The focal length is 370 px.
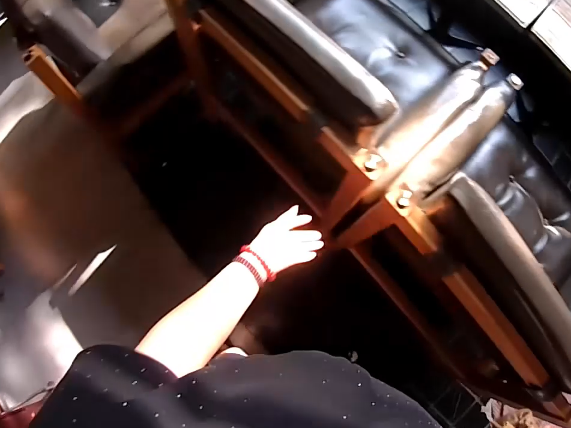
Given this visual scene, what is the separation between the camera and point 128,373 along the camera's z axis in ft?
0.955

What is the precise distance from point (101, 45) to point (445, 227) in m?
1.006

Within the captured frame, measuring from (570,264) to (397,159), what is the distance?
779 mm

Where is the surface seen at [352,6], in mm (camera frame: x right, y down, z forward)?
(232, -715, 1125)

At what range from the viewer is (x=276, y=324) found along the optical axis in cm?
143.9

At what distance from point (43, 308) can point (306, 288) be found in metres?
1.110

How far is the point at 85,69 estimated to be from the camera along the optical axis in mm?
830

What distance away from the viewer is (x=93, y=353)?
0.314 m

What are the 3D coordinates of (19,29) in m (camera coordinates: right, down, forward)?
(-0.651, -0.424, 0.636)

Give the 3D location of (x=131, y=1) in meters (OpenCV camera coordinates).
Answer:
(-0.570, -0.758, 1.097)

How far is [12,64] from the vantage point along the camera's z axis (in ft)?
5.572

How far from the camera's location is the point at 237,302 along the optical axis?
48.6 cm

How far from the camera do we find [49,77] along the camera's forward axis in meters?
0.715

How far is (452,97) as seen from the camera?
2.894ft

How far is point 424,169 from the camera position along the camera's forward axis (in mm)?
804

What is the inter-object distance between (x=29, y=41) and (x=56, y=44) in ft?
0.255
